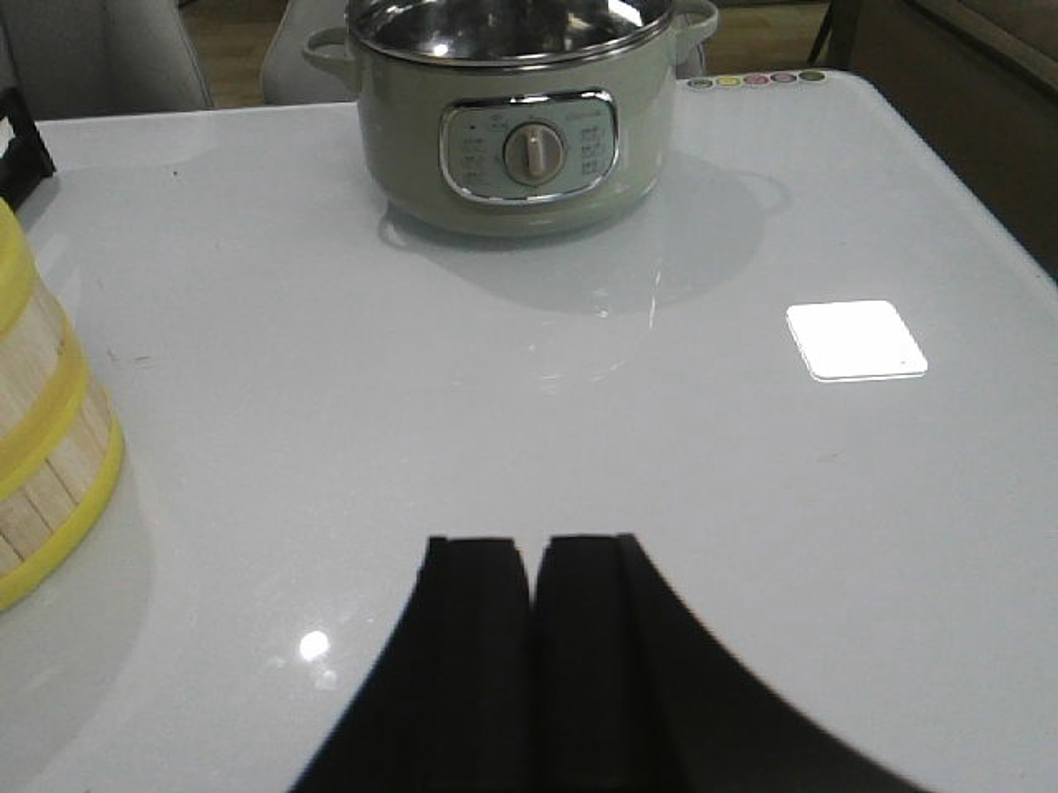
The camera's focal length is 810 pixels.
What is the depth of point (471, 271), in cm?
59.7
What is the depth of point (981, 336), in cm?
51.7
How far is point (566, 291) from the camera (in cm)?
57.2
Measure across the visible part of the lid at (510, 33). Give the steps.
Actual span: about 20.8 cm
Edge pixels: (351, 33), (655, 33)
Apparent span = 655 - 351 = 304 px
